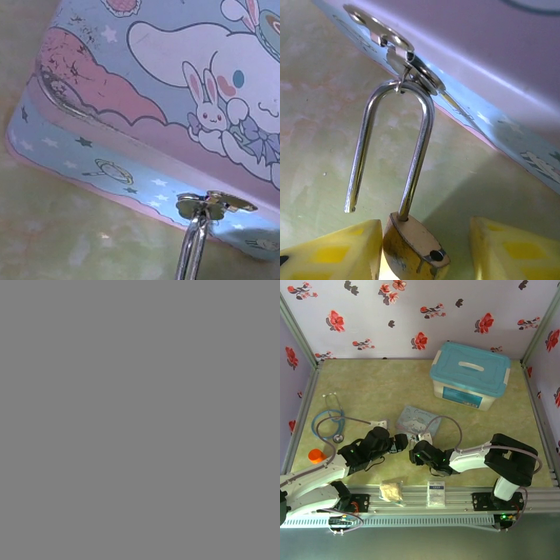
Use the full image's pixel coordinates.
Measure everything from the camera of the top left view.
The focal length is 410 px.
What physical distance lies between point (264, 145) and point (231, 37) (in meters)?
0.047

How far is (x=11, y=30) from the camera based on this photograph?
0.210 metres

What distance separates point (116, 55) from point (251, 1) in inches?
2.98

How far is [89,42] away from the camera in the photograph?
0.458 feet

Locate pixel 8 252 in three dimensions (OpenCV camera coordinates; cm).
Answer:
(-5.7, 4.9, 17.8)

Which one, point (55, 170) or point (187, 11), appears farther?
point (55, 170)

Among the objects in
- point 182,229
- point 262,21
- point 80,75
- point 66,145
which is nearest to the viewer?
point 80,75

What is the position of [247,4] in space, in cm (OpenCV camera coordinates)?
(4.7, -5.8, 18.1)

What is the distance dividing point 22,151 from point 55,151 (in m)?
0.024

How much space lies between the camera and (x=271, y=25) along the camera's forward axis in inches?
7.25

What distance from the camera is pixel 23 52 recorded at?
0.209 metres

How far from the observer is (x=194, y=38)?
0.528 feet

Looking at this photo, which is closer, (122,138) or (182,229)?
(122,138)

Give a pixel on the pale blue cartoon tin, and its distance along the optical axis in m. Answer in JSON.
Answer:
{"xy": [241, 92], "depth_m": 0.164}

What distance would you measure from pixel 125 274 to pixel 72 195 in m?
0.046

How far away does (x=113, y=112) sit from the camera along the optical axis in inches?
5.41

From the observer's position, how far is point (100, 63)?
0.139m

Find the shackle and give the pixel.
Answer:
(187,266)

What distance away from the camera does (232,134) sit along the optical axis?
157 millimetres
